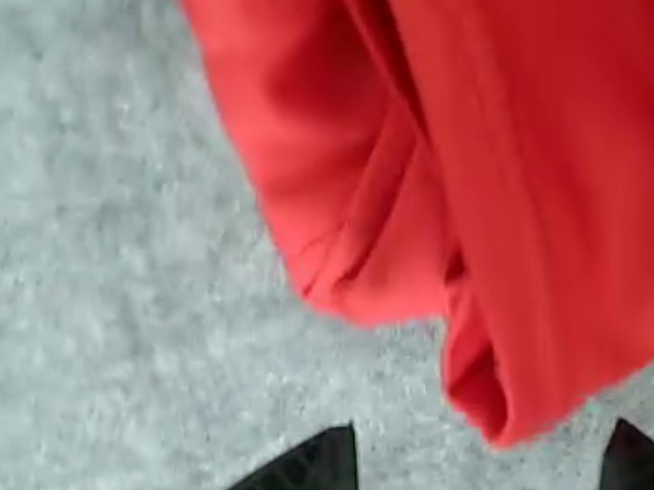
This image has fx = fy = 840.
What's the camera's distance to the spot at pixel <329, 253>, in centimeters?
14.3 cm.
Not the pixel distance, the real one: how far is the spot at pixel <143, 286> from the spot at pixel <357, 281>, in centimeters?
5.7 cm.
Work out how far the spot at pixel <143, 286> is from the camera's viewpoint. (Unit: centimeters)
17.9 cm.
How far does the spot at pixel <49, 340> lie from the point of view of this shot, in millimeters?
184 mm.
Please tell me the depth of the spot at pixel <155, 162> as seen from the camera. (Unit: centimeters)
16.9 cm.
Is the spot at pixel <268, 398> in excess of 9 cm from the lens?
Yes.
